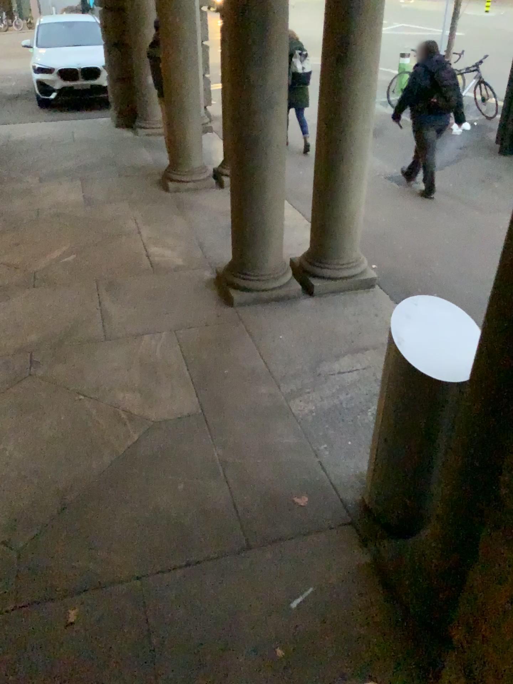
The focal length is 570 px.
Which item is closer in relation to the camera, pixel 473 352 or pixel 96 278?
pixel 473 352

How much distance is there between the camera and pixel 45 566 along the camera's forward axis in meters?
2.44

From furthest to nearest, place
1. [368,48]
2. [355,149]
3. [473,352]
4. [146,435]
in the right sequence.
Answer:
[355,149], [368,48], [146,435], [473,352]

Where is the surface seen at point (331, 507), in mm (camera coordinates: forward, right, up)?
(2738, 368, -838)

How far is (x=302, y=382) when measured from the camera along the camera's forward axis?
3598 millimetres

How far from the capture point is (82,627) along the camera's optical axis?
221 cm

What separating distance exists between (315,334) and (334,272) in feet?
2.52

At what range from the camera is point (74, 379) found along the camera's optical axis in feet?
11.8

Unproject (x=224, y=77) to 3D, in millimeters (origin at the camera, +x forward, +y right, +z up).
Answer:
(3887, -213, 1767)

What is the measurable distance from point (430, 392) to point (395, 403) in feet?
0.62

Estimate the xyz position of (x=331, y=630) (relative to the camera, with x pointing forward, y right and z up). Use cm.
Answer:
(221, 30, -116)

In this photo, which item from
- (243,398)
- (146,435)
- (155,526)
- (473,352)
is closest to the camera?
(473,352)

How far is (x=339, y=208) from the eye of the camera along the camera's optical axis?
4.38 meters

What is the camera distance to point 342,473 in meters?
2.94

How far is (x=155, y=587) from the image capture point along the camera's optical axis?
2357 mm

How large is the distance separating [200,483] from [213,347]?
126cm

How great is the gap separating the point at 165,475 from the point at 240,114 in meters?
2.48

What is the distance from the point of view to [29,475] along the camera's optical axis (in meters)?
2.89

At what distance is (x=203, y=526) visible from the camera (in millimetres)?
2639

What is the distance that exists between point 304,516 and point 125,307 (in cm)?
236

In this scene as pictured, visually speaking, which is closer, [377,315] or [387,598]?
[387,598]

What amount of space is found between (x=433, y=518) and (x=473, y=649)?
2.47 feet

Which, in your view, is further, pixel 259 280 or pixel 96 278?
pixel 96 278
